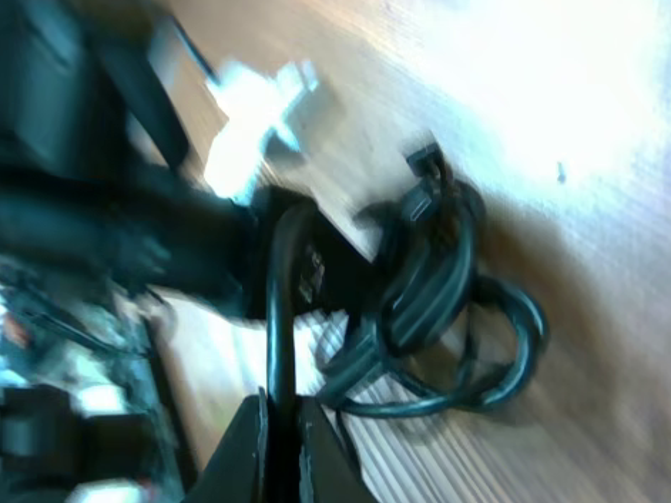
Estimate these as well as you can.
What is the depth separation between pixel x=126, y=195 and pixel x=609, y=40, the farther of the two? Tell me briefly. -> Around 45 millimeters, I think.
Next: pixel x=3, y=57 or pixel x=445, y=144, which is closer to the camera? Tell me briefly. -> Pixel x=3, y=57 is closer.
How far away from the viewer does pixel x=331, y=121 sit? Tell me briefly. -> Depth: 347 millimeters.
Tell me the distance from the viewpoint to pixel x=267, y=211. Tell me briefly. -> Looks like 196 millimeters.
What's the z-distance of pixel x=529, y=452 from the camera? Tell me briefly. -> The depth is 218 millimeters.
